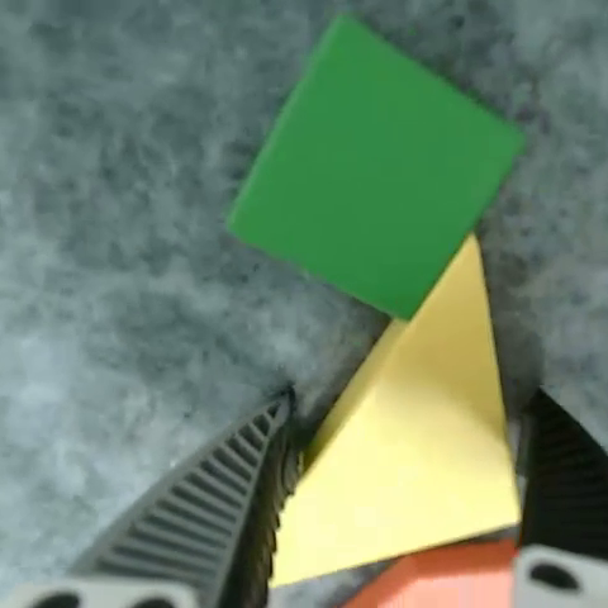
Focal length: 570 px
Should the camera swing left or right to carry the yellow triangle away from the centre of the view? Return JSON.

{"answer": "left"}

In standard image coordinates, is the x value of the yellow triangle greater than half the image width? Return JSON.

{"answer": "yes"}

